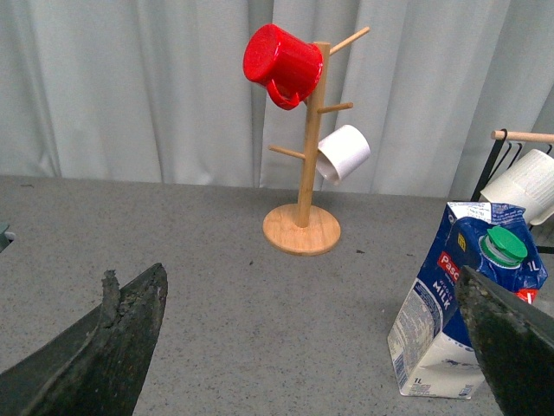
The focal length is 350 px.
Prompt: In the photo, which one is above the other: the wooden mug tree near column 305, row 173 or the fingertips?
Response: the wooden mug tree near column 305, row 173

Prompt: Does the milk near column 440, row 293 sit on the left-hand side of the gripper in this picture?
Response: no

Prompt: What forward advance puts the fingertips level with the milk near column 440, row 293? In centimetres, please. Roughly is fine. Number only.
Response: 16

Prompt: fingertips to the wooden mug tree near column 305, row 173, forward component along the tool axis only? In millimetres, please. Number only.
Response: 391

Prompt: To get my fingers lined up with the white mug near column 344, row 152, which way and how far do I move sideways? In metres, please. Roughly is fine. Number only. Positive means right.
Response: 0.09

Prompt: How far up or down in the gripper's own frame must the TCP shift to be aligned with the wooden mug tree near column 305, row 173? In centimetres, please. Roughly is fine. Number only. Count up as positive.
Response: -14

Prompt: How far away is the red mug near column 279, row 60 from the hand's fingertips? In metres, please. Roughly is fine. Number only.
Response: 0.32

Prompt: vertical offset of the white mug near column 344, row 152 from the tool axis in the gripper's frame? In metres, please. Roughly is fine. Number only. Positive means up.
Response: -0.11

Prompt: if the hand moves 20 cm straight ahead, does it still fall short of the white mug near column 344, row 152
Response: yes

